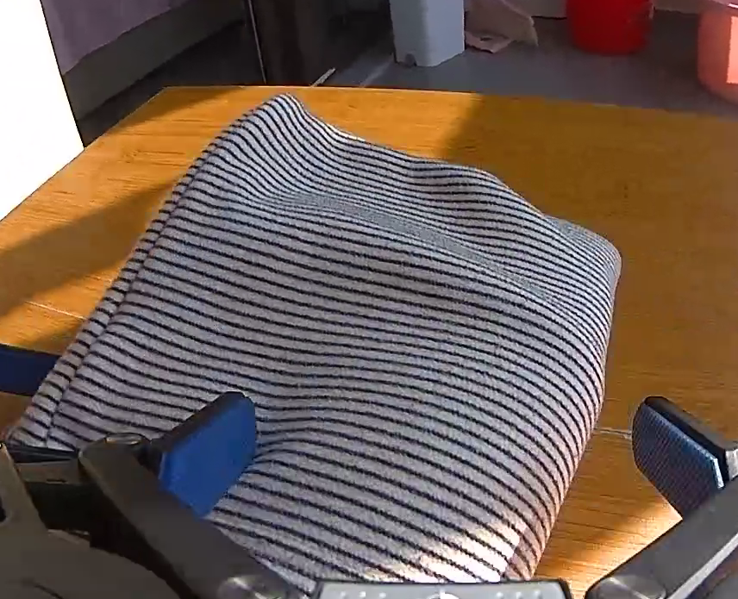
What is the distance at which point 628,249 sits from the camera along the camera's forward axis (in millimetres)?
293

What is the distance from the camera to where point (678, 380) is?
0.230 meters

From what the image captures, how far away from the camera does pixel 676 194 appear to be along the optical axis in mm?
322

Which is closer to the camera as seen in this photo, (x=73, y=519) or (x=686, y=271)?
(x=73, y=519)

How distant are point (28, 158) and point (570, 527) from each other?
91.0 cm

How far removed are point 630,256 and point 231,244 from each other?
192mm

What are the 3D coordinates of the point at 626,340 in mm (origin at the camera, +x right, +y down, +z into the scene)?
(106, 18, 251)

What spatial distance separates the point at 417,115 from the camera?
0.425 meters

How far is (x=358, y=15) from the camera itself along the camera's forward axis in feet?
6.714

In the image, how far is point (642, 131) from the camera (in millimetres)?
377

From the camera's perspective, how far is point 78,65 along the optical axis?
1.654 metres

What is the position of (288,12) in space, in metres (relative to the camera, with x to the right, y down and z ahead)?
(-0.226, -0.741, 1.553)

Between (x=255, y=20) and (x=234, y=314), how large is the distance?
158.1cm

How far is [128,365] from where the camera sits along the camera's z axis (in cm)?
16.4

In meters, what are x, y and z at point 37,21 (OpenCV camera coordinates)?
(-0.502, -0.392, 0.793)

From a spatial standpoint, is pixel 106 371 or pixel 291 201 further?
pixel 291 201

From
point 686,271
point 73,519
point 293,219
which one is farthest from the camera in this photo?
point 686,271

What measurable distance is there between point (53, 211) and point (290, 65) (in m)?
1.371

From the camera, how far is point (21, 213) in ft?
1.338

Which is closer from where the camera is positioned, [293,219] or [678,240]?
[293,219]

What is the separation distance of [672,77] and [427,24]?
753 millimetres

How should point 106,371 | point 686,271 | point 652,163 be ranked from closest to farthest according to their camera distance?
point 106,371
point 686,271
point 652,163

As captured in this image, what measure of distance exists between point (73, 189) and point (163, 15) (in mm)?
1805
